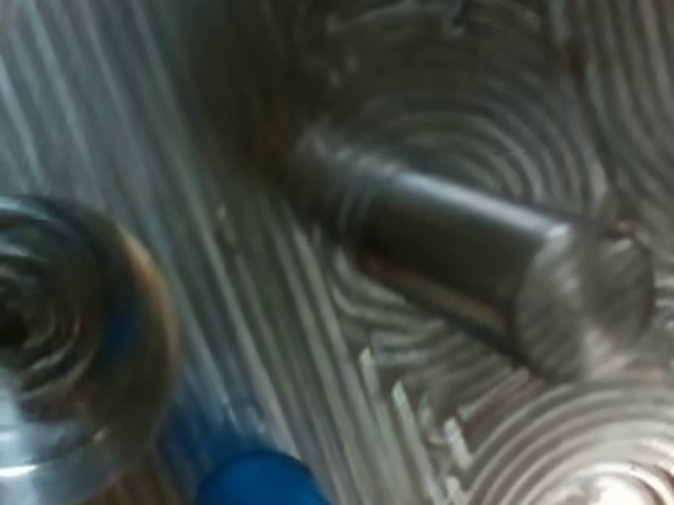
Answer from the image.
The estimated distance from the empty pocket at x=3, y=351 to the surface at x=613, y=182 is 8.5 cm.
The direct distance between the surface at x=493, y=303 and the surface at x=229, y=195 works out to 4.2 cm.
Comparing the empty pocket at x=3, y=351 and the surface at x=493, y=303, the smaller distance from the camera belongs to the surface at x=493, y=303.
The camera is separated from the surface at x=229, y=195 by 16.1 cm.
